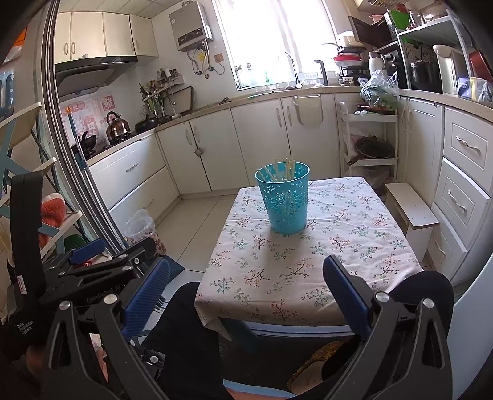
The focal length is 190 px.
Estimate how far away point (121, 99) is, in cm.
151.7
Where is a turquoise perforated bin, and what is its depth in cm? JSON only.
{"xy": [285, 198], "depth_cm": 42.4}
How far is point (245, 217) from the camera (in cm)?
59.4
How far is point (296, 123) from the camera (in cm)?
118.8
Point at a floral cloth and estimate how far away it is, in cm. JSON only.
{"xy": [308, 261], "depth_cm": 39.3}
